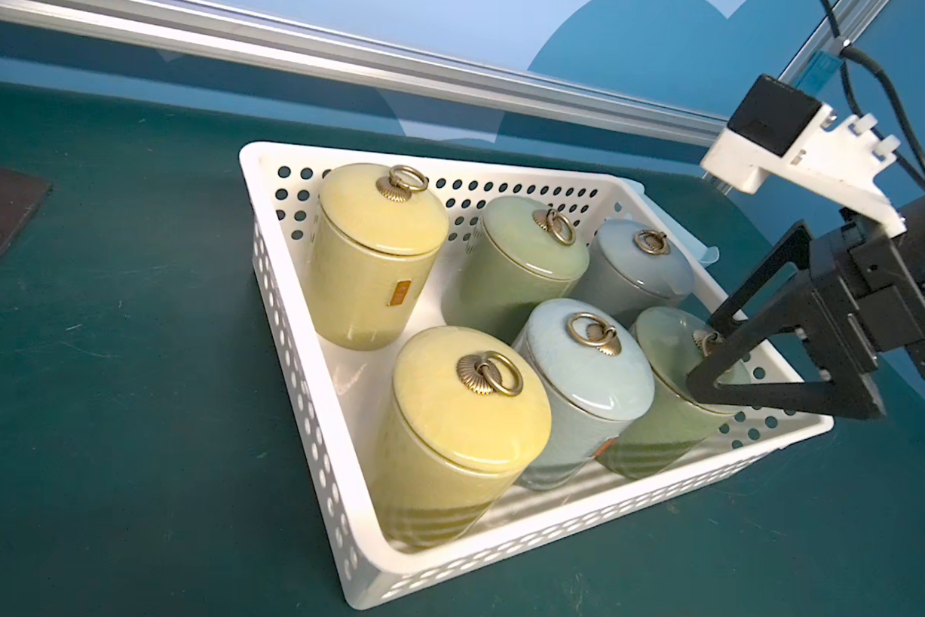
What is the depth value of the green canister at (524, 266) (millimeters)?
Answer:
The green canister at (524, 266) sits about 315 mm away.
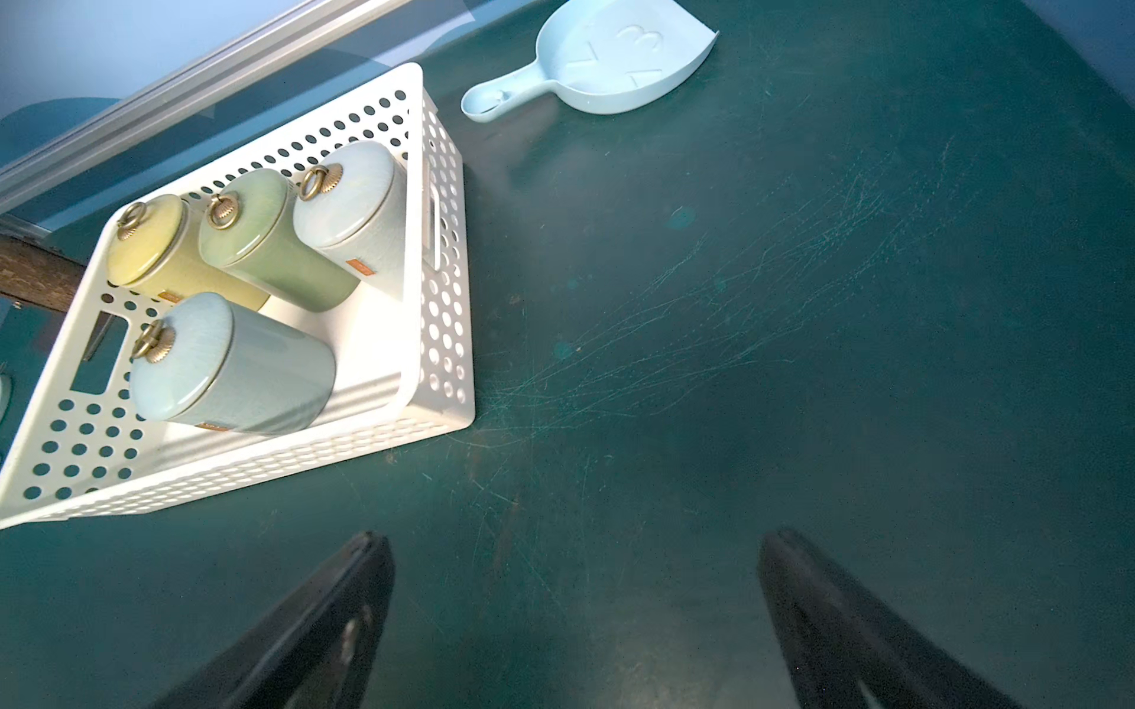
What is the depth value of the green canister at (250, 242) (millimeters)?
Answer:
The green canister at (250, 242) sits about 285 mm away.
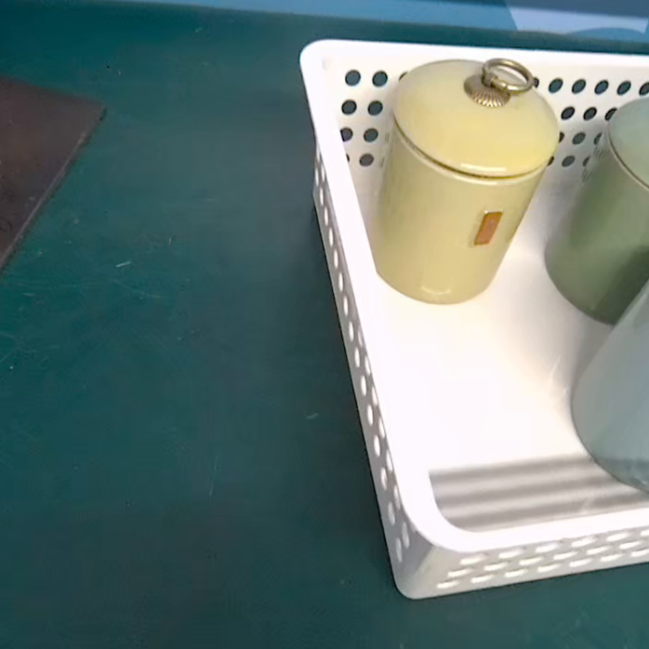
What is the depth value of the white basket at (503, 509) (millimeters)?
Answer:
The white basket at (503, 509) sits about 281 mm away.
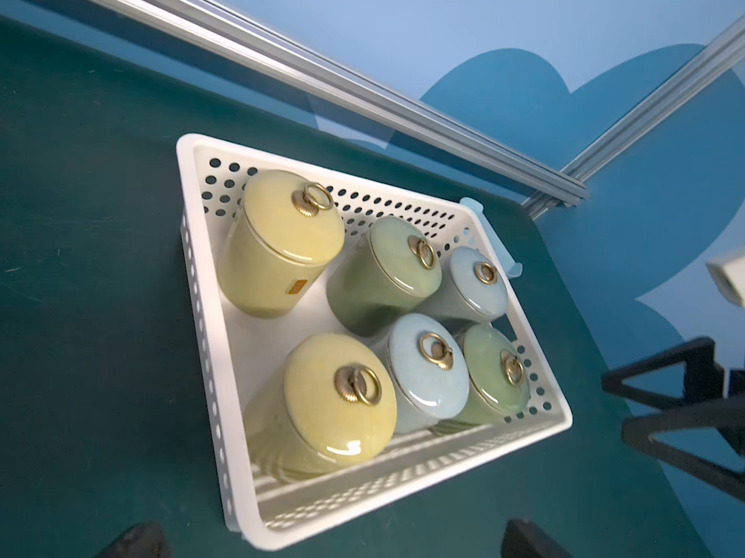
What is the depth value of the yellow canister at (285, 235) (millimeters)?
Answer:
The yellow canister at (285, 235) sits about 235 mm away.
